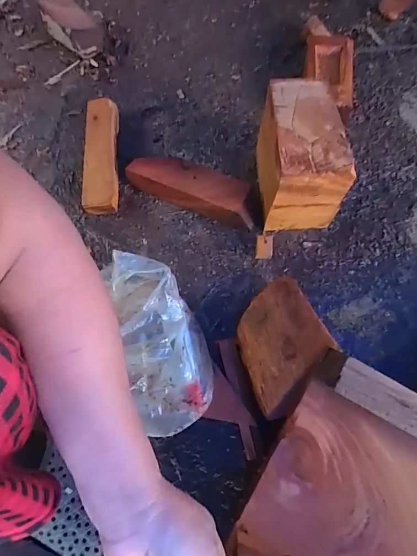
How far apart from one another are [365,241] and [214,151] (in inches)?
10.75

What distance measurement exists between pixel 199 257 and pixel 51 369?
331mm

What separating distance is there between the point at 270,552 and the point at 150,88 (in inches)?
26.97

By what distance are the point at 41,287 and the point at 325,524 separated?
35.4 centimetres

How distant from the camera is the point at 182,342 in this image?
1.367 feet

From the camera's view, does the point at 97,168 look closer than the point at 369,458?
No

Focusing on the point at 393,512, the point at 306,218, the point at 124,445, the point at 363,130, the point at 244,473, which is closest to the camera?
the point at 124,445

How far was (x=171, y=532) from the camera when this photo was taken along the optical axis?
241 mm

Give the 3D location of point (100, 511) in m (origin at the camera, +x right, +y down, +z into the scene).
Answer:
(-0.072, 0.154, 0.244)

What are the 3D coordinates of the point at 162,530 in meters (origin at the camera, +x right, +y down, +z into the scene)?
(-0.030, 0.165, 0.241)

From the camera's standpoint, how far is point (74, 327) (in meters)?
0.231

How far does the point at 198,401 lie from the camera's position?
1.364 ft

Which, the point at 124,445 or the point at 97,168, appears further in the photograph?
the point at 97,168

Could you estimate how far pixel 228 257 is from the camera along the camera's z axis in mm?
538

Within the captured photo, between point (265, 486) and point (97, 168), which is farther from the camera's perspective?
point (97, 168)

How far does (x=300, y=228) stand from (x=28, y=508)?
45.2 cm

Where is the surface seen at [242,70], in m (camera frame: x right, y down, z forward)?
(0.062, -0.372, 0.661)

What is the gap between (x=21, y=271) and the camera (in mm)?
215

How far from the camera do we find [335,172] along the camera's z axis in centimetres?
41.6

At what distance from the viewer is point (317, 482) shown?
0.368 m

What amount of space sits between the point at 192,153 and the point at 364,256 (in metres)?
0.311

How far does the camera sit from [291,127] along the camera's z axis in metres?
0.435

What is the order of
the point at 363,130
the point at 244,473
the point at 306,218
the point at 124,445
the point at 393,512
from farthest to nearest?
the point at 363,130 → the point at 306,218 → the point at 244,473 → the point at 393,512 → the point at 124,445
